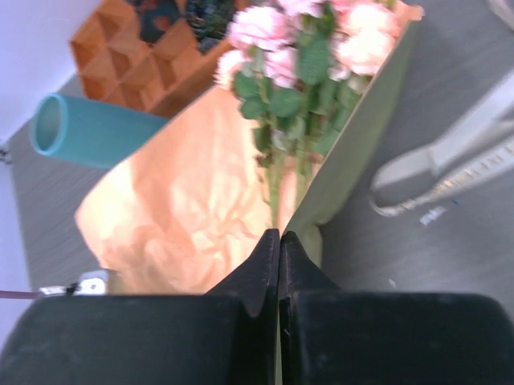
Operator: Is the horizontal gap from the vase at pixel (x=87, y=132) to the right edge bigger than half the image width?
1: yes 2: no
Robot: 1
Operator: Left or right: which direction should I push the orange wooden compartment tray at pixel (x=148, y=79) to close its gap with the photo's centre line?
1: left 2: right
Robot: 2
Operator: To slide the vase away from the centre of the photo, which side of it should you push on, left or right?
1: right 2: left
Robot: 1
